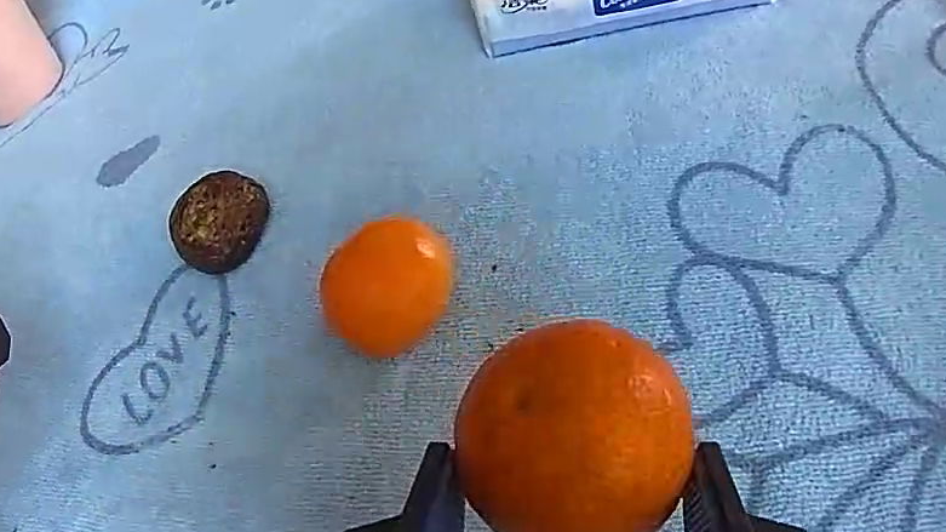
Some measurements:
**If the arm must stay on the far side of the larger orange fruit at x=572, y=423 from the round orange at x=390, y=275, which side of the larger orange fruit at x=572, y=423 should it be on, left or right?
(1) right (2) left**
(1)

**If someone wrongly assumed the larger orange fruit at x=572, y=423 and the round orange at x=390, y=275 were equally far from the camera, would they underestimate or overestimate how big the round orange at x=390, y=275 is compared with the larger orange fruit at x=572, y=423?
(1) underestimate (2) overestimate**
(1)

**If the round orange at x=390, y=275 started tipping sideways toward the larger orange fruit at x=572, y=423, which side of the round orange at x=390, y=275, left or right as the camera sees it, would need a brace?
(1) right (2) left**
(1)

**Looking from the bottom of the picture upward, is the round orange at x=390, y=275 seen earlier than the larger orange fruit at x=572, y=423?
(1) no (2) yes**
(1)

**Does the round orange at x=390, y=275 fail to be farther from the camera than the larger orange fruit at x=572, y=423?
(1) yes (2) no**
(2)

